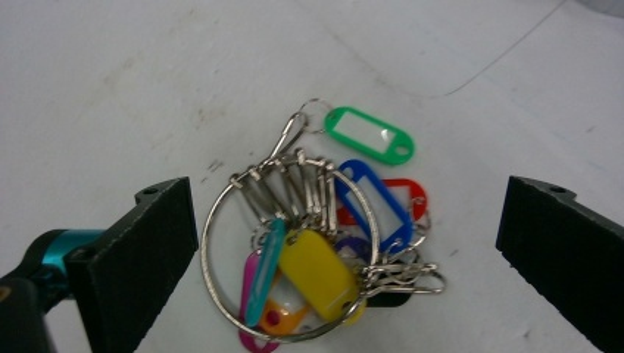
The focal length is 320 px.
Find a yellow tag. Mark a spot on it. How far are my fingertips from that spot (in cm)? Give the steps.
Where the fingertips would meet: at (337, 194), depth ≈ 11.2 cm
Yellow tag: at (312, 268), depth ≈ 14.1 cm
Ahead = object depth - fingertip depth = 14.1 - 11.2 = 2.9 cm
Right of the fingertips ≈ -0.8 cm
Down from the fingertips ≈ 3.4 cm
Straight-line distance = √(ahead² + right² + down²) = √(2.9² + (-0.8)² + 3.4²) = 4.5 cm
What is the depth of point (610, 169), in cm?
14.5
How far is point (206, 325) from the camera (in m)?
0.156
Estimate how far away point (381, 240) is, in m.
0.146
